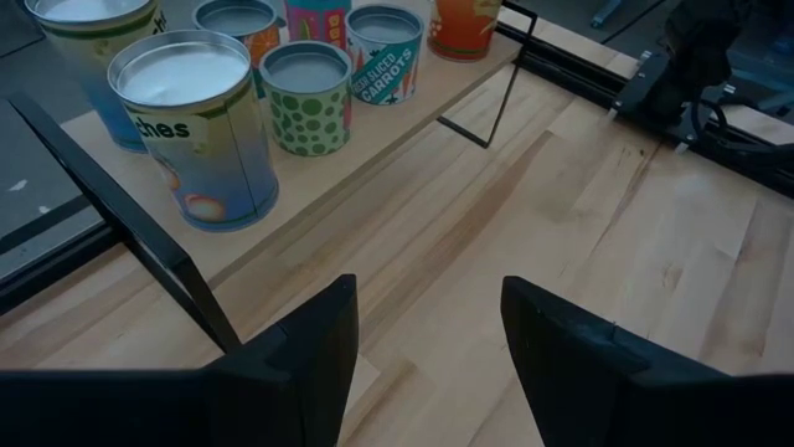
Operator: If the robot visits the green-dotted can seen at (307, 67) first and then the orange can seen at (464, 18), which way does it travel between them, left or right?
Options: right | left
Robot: right
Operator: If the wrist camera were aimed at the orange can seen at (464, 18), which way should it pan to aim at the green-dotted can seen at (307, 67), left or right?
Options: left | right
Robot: left
